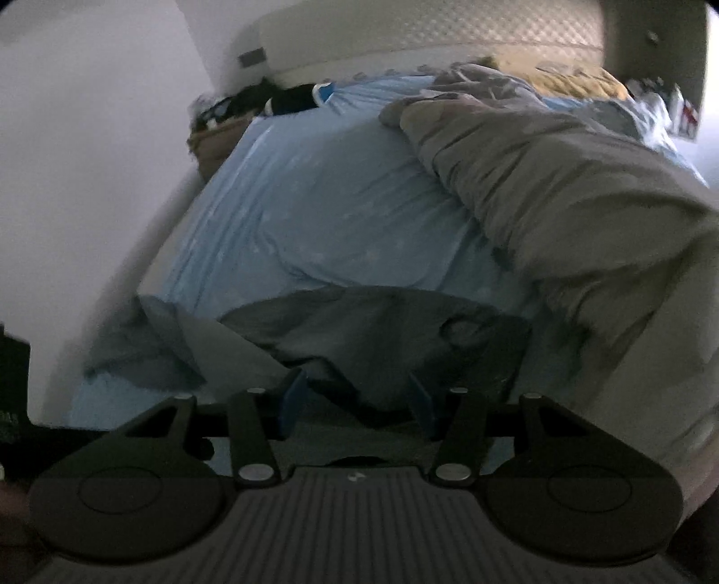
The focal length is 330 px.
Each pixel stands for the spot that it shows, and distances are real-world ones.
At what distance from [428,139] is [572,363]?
49.8 centimetres

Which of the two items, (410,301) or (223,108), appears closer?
(410,301)

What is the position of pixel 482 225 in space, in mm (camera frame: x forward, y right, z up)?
(517, 198, 122)

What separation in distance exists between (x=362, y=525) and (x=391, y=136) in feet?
3.193

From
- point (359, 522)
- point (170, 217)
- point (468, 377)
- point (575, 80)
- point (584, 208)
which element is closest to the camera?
point (359, 522)

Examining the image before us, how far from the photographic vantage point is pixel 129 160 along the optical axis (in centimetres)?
107.9

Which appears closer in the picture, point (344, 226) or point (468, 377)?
point (468, 377)

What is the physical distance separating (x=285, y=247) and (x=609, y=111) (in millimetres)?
943

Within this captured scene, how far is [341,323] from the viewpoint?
19.94 inches

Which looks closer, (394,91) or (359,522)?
(359,522)

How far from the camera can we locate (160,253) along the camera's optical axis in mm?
799

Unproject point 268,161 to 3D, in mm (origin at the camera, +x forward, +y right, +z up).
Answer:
(964, -293, 433)

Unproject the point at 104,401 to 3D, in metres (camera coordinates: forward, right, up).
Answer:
(0.488, -0.498, -0.197)

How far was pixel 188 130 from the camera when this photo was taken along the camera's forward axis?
1.403 metres

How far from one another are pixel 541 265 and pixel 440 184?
0.364 m

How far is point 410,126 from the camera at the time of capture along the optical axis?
0.678 metres

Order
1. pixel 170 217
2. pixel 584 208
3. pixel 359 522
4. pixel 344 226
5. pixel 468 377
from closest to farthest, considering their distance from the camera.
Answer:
pixel 359 522
pixel 584 208
pixel 468 377
pixel 344 226
pixel 170 217

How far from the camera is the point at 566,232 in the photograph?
0.326 m

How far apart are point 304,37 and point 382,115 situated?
0.802 metres

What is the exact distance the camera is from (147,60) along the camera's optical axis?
3.326 ft

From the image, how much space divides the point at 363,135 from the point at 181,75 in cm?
119.9

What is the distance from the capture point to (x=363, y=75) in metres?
1.320

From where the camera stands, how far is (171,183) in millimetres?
1356
